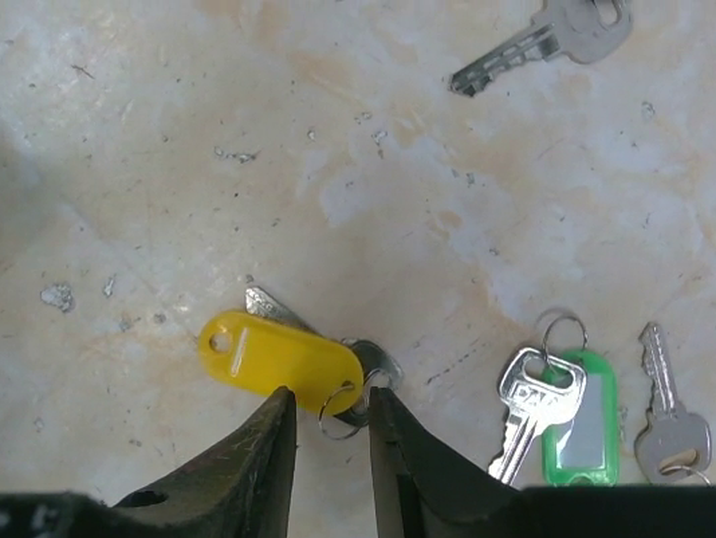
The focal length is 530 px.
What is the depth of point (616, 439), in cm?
16.2
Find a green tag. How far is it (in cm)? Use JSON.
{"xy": [579, 448], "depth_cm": 16.2}
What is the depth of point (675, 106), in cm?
15.1
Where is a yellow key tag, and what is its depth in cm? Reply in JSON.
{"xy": [255, 354], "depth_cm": 15.1}
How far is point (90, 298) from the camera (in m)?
0.150
